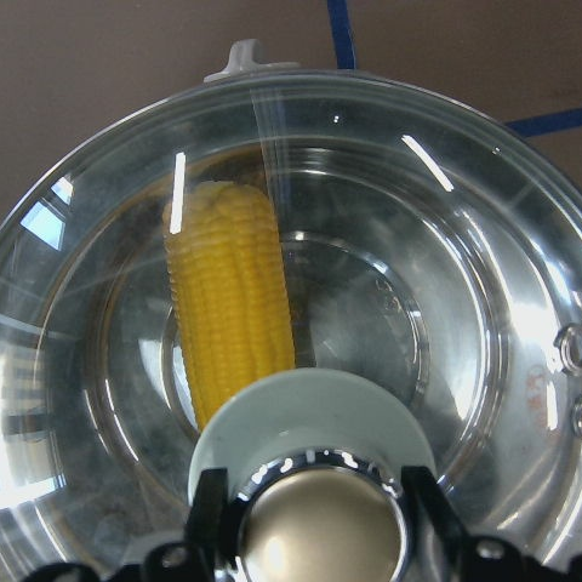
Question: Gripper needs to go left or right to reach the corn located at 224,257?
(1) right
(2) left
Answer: 2

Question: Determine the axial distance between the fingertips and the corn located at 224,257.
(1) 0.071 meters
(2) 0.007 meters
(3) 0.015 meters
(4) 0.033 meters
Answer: 1

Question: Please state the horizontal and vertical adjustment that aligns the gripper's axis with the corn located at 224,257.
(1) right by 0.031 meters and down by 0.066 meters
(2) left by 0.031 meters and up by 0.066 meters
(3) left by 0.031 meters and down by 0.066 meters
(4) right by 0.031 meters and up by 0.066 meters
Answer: 2

